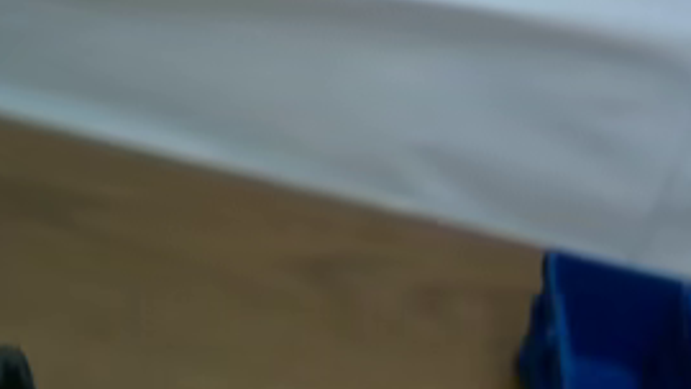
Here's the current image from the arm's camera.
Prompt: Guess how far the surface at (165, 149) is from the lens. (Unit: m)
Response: 0.706 meters.

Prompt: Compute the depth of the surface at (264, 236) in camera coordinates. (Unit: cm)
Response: 64.1 centimeters.

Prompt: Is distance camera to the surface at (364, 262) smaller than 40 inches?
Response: Yes.

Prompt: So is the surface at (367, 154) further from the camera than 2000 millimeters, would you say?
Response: No.

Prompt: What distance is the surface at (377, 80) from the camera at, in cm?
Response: 63.9 centimeters.

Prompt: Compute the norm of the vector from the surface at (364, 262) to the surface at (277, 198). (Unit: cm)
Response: 9.7 centimeters.

